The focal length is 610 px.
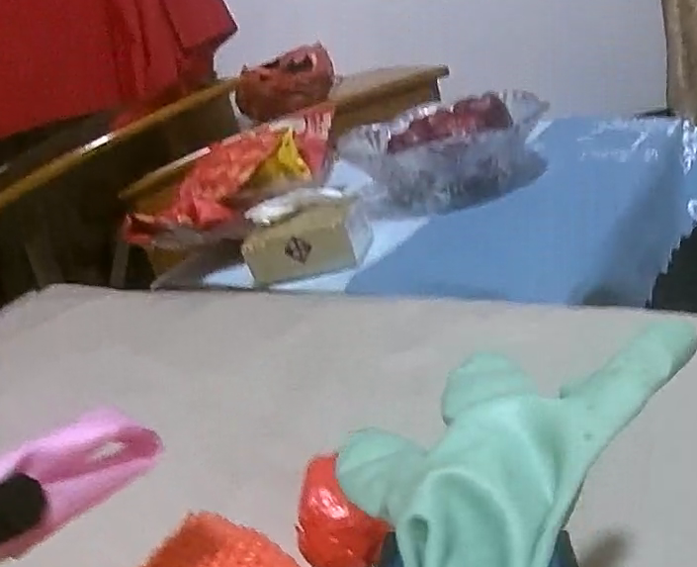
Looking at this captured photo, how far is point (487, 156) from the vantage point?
67.4 centimetres

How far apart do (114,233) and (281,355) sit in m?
1.204

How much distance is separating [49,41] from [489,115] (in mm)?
1090

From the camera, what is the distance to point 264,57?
172.4 centimetres

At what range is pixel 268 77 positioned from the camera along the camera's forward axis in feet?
4.636

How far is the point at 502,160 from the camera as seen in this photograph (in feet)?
2.249

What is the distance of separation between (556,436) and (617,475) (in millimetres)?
191

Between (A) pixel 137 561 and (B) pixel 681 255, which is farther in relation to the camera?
(B) pixel 681 255

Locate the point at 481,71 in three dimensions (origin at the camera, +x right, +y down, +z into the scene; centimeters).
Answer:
(42.0, -73.4, 196.0)

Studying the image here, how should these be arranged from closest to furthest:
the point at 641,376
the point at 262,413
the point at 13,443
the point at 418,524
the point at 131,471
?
1. the point at 418,524
2. the point at 641,376
3. the point at 131,471
4. the point at 262,413
5. the point at 13,443

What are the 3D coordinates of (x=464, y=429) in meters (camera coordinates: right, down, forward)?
(0.024, 0.031, 0.123)

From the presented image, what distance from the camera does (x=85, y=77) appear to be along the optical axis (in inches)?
50.35

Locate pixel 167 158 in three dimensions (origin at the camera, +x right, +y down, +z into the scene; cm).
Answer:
(-42.9, -29.9, 136.7)

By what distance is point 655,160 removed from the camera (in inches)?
27.19

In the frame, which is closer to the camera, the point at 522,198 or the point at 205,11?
the point at 522,198

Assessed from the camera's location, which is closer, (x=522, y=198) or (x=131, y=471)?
(x=131, y=471)

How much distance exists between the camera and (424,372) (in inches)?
16.18

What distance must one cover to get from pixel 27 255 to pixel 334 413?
1288 mm

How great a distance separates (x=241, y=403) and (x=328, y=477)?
196 millimetres

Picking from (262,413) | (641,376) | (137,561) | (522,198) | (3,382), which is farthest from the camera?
(3,382)

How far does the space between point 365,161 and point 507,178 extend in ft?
0.566

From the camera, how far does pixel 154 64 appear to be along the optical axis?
1238 mm

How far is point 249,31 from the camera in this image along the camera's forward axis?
1.678 meters
